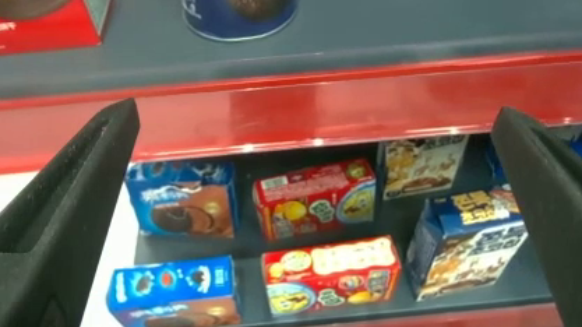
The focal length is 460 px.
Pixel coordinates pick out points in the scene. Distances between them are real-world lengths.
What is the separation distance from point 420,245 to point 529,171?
356 mm

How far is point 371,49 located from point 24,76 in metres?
0.165

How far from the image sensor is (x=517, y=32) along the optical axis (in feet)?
0.721

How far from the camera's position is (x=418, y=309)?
48.0 centimetres

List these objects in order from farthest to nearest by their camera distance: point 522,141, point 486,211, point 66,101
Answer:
point 486,211 → point 66,101 → point 522,141

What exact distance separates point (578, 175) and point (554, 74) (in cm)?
14.0

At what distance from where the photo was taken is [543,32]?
219 mm

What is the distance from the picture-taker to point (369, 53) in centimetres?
21.4

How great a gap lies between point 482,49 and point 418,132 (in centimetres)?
4.9

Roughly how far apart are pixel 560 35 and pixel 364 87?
3.85 inches

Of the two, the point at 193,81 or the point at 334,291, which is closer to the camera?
the point at 193,81

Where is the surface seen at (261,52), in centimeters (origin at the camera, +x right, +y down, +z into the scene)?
(-1.4, -5.3, 21.5)

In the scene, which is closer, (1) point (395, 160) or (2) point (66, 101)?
(2) point (66, 101)

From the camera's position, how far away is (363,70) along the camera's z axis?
8.38 inches

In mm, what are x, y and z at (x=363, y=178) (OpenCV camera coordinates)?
(79, 16, 504)

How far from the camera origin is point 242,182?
55.7 centimetres

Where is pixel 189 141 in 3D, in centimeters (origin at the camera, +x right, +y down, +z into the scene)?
(-5.0, -1.1, 22.1)

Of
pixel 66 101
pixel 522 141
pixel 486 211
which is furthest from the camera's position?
pixel 486 211

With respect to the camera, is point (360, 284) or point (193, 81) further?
point (360, 284)

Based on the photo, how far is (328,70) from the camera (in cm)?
21.5

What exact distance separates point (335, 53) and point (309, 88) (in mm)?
22

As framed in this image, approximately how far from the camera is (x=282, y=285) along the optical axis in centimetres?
44.3

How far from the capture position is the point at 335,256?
0.453 m
